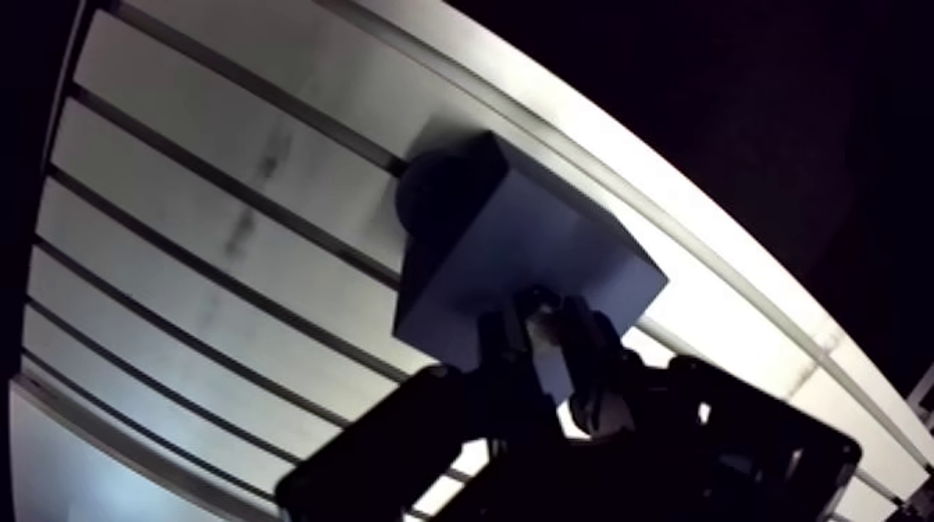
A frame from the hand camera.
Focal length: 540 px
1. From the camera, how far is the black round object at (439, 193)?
Approximately 0.230 m
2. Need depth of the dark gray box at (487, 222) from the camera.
Approximately 0.176 m
